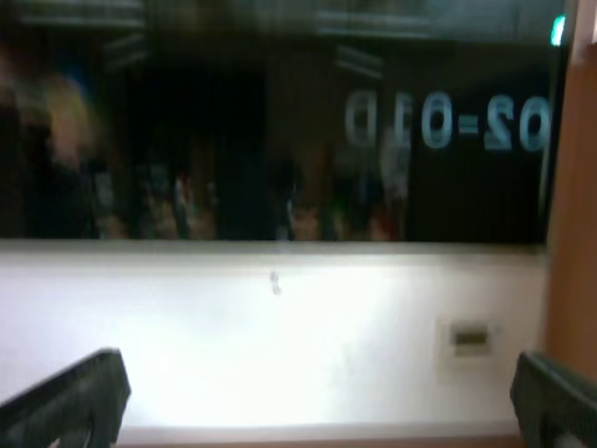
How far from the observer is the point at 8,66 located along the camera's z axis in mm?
754

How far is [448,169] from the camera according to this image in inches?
32.48

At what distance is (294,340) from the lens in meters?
0.819

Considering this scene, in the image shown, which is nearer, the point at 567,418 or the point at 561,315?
the point at 567,418

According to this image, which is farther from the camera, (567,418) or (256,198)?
(256,198)

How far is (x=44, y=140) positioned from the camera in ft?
2.562

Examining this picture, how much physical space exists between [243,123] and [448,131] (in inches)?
16.35

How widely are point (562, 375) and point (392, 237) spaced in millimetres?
779

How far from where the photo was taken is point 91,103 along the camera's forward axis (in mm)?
774

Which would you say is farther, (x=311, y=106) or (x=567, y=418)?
(x=311, y=106)

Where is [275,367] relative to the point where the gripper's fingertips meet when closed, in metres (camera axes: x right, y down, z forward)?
(-0.049, 0.259, 0.732)

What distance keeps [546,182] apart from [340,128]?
1.497 ft

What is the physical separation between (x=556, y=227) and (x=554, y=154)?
15.1cm

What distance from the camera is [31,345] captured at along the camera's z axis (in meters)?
0.803

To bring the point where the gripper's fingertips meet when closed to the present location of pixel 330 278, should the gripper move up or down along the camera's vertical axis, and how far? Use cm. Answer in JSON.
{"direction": "down", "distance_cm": 7.3}

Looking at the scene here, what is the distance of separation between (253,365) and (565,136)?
0.770m

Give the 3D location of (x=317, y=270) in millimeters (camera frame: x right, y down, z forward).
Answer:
(39, 92, 800)

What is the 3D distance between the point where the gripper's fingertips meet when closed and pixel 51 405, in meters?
0.052

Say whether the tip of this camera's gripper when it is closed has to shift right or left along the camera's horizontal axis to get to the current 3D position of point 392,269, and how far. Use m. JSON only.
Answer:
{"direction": "right", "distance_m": 0.186}

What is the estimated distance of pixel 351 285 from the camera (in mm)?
806

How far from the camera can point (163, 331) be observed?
0.808 metres

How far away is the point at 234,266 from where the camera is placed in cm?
79.5

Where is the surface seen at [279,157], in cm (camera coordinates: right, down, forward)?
(-3.7, -13.3, 80.8)

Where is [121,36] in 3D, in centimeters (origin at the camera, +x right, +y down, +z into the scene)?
(-32.7, -34.7, 75.5)

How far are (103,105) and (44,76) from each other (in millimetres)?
114
